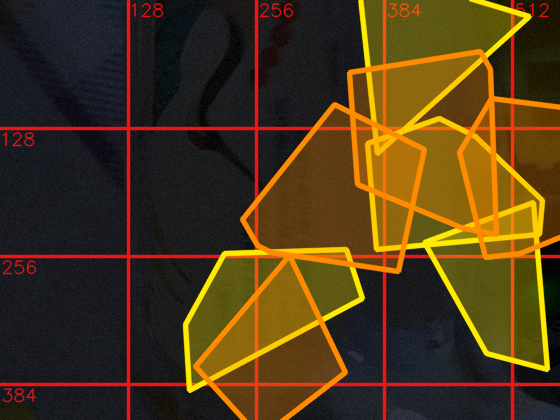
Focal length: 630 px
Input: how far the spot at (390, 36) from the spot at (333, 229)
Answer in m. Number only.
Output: 0.027
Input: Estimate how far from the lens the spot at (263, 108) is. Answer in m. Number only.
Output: 0.086
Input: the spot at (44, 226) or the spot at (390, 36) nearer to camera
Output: spot at (390, 36)
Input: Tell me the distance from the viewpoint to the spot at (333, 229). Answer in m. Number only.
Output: 0.081
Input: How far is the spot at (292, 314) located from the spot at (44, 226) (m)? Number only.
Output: 0.496
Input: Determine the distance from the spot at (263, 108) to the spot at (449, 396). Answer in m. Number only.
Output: 0.047
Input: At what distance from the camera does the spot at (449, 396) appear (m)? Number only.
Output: 0.086
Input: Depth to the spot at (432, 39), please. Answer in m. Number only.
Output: 0.085
